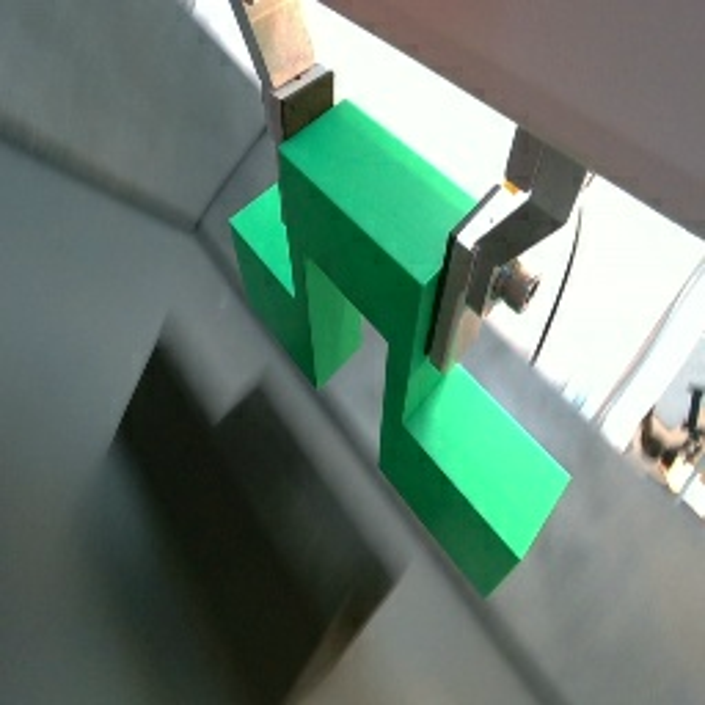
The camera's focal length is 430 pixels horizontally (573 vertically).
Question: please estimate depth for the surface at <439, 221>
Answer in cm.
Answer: Approximately 12.3 cm

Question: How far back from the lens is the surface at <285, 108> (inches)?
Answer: Approximately 5.2 in

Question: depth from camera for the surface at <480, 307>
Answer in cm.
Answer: Approximately 10.7 cm

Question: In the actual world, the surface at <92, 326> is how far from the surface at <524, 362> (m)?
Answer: Approximately 0.403 m

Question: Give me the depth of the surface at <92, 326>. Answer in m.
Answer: Approximately 0.268 m

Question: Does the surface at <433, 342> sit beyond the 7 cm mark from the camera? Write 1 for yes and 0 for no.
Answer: 1

